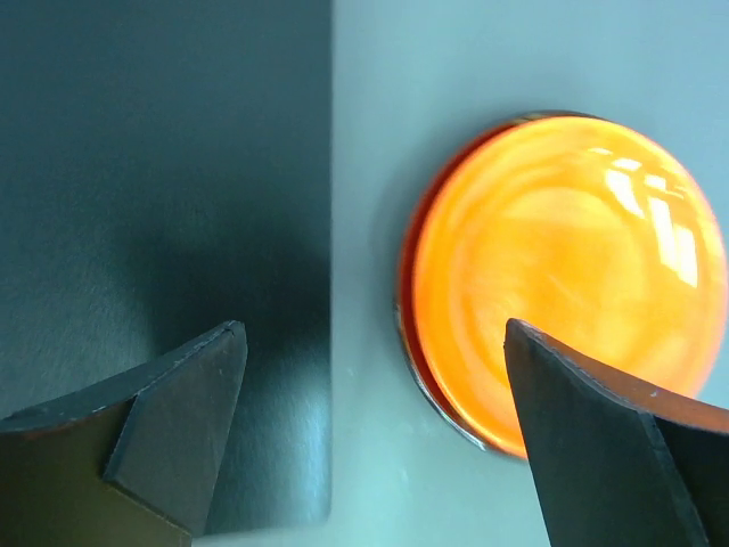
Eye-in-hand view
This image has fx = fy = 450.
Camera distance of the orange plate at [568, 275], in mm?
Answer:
approx. 214 mm
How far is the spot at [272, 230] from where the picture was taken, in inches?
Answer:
approx. 7.7 in
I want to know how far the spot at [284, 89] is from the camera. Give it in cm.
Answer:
approx. 19.6 cm
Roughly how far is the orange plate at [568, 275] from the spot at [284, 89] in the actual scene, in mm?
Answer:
approx. 158 mm
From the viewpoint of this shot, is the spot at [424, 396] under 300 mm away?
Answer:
yes
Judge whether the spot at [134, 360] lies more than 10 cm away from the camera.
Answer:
yes
